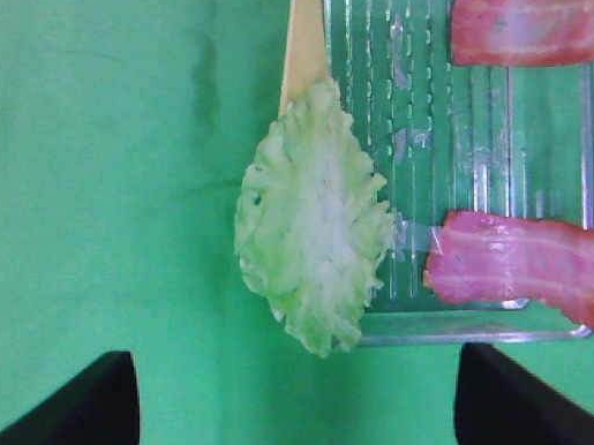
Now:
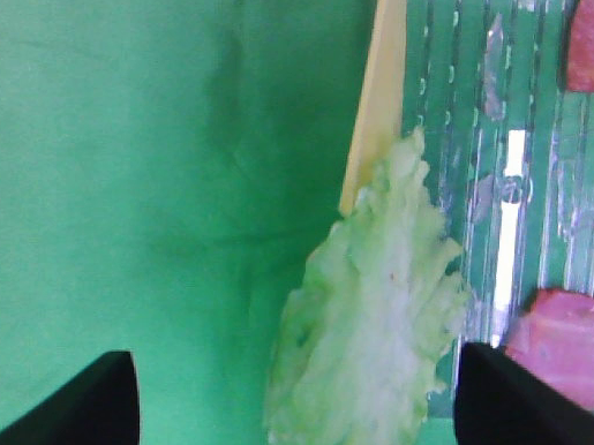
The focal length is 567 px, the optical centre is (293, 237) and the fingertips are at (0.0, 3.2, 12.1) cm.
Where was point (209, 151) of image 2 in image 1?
[196, 121]
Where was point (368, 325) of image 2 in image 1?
[307, 207]
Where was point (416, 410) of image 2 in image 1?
[357, 293]
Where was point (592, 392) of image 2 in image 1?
[499, 287]
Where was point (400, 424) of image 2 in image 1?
[344, 297]
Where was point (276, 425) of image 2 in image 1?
[243, 255]
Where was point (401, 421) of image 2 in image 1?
[345, 295]
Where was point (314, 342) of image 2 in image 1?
[266, 205]
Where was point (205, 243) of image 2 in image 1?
[198, 187]
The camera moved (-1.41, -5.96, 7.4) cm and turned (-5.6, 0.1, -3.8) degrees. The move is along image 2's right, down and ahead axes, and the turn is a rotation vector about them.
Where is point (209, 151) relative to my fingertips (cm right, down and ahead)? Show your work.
In image 1: (196, 121)
Lens distortion: small
Without the rotation = (196, 121) rotated by (5.6, -0.1, 3.8) degrees = (202, 55)
Disparity in y = 55 - 151 = -96 px
Pixels from centre = 55 - 237 = -182 px
Depth = (focal length * move down - pixels from centre * move ahead) / disparity = (567 * (-5.96) - (-182) * 7.4) / (-96) = (-3379.32 - (-1346.8)) / (-96) = -2032.52 / (-96) = 21.2 cm
Right of the camera = (x - centre x) * depth / focal length = (209 - 293) * 21.2 / 567 = -3.1 cm
Down from the camera = (y - centre y) * depth / focal length = (151 - 237) * 21.2 / 567 = -3.2 cm
From the fingertips = (right, down, depth) - fingertips = (-3.1, -3.2, 21.2) - (0.0, 3.2, 12.1) = (-3.1, -6.4, 9.1) cm
Is that point where the fingertips would close? no
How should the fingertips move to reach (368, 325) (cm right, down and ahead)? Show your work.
In image 1: (307, 207)
Lens distortion: small
Without the rotation = (307, 207) rotated by (5.6, -0.1, 3.8) degrees = (310, 152)
Disparity in y = 152 - 325 = -173 px
Pixels from centre = 152 - 237 = -85 px
Depth = (focal length * move down - pixels from centre * move ahead) / disparity = (567 * (-5.96) - (-85) * 7.4) / (-173) = (-3379.32 - (-629)) / (-173) = -2750.32 / (-173) = 15.9 cm
Right of the camera = (x - centre x) * depth / focal length = (368 - 293) * 15.9 / 567 = 2.1 cm
Down from the camera = (y - centre y) * depth / focal length = (325 - 237) * 15.9 / 567 = 2.5 cm
From the fingertips = (right, down, depth) - fingertips = (2.1, 2.5, 15.9) - (0.0, 3.2, 12.1) = (2.1, -0.7, 3.8) cm
Is that point where the fingertips would close? no
